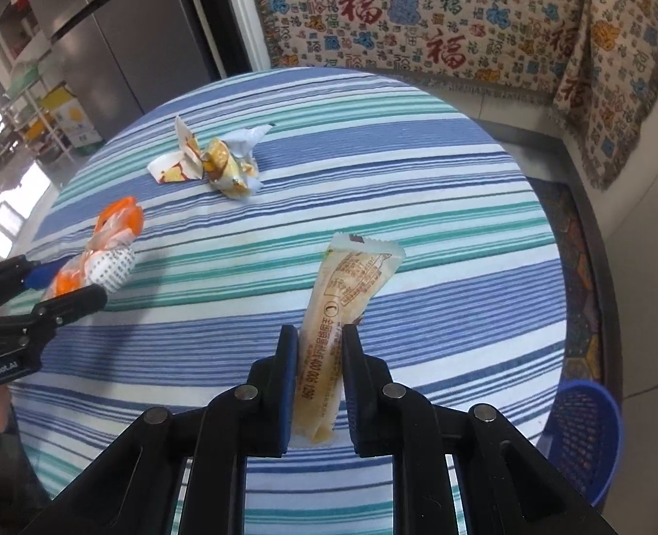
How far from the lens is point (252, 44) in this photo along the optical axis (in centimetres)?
68.8

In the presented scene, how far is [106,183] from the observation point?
12.22 inches

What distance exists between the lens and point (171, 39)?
0.66 meters

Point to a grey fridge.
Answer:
(115,25)

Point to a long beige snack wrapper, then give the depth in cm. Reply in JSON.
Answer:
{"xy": [343, 315], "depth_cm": 10.3}

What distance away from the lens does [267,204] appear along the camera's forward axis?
0.25 m

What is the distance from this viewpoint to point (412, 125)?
0.29 m

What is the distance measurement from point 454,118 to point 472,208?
14.3 cm

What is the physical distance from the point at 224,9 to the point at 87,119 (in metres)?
1.02

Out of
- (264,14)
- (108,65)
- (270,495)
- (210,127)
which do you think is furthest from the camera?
(108,65)

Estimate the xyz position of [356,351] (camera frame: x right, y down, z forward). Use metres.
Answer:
(0.009, 0.027, 0.094)

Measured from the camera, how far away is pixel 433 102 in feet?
1.04

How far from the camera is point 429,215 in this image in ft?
0.75

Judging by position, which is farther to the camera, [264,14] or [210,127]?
[264,14]

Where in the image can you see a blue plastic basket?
(580, 436)

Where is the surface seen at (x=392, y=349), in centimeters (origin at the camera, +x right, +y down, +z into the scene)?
(4.1, 5.3, 18.2)

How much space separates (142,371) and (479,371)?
0.24 m

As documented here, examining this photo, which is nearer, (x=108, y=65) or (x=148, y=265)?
(x=148, y=265)

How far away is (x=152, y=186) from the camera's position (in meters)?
0.29

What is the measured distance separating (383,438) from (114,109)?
1507mm
